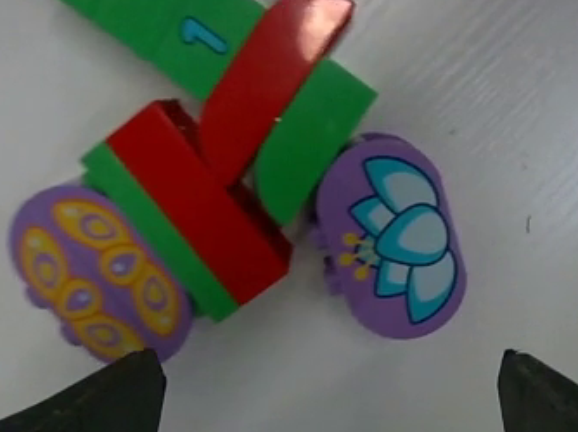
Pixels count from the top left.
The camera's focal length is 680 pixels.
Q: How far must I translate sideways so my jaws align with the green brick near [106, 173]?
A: left by 0.065 m
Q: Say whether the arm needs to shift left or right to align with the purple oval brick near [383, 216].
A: right
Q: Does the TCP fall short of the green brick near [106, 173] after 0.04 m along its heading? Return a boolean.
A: true
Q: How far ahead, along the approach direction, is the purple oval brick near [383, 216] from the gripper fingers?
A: 0.063 m
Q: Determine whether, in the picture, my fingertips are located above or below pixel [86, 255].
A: below
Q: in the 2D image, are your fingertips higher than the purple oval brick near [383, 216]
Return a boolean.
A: false
